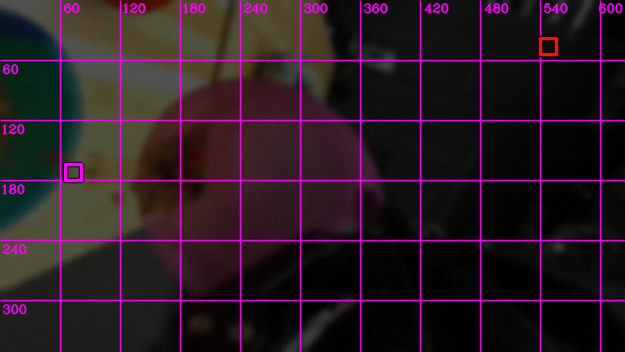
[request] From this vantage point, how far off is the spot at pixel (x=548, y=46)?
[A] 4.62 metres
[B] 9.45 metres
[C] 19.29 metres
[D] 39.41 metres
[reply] A
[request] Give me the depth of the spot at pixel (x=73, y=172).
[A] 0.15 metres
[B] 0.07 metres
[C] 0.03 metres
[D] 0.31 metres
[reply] D
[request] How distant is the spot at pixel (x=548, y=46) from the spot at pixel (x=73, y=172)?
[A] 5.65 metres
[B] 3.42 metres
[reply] A
